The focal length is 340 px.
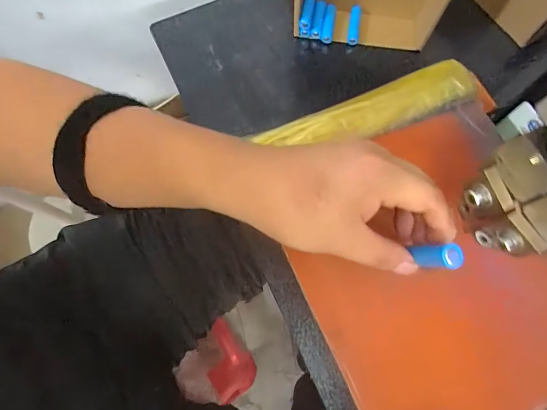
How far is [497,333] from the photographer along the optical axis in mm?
245

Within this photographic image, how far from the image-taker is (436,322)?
25.9cm

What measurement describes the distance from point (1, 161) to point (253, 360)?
0.877 metres

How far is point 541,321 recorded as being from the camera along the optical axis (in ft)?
0.783

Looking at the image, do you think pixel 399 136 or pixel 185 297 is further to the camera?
pixel 185 297

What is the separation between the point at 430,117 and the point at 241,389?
2.810 feet

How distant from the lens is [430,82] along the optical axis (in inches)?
10.93

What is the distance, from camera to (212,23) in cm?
45.1

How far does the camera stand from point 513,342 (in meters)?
0.239

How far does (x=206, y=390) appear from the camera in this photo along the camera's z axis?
0.557m

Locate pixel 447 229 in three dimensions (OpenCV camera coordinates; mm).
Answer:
(106, 15, 205)

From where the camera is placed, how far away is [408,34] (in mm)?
419

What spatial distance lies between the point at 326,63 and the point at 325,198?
12.23 inches

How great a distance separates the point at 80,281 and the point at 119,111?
0.276m

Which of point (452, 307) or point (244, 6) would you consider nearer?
point (452, 307)

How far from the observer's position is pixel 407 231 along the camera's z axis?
24.3 centimetres

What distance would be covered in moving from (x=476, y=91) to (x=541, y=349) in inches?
7.93

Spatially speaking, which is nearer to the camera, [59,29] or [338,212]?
[338,212]

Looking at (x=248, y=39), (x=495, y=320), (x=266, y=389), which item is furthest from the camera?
(x=266, y=389)

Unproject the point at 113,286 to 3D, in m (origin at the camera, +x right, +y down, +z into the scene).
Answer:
(-0.201, 0.103, 0.436)

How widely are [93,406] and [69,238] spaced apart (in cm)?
21.5

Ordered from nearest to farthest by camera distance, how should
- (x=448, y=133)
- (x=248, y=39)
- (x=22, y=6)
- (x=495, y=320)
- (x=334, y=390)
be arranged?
(x=495, y=320), (x=448, y=133), (x=334, y=390), (x=248, y=39), (x=22, y=6)

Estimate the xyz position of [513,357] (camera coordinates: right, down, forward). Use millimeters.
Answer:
(168, 107, 236)
